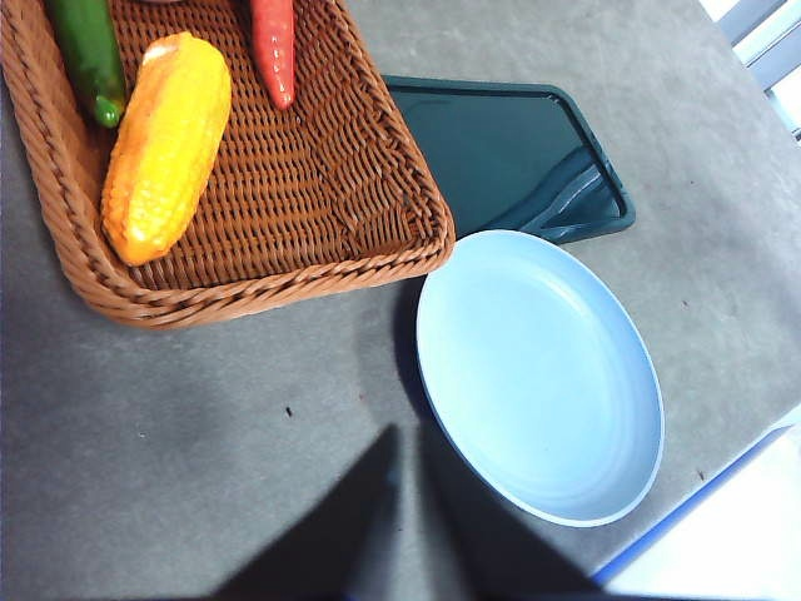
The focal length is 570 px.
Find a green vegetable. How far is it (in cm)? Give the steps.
Pixel: (88, 51)
Opposite edges: (66, 67), (120, 54)
Apparent size = √((120 - 66)² + (67 - 54)²) = 56 px
True size ≈ 2.8 cm
Distance from the camera = focal length × true size / apparent size = 570 × 2.8 / 56 = 28.5 cm
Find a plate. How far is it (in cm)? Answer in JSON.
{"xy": [538, 377], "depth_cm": 40.0}
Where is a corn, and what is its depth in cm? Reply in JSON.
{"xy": [167, 143], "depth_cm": 27.5}
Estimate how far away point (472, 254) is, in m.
0.40
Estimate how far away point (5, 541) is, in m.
0.23
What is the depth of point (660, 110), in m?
0.69
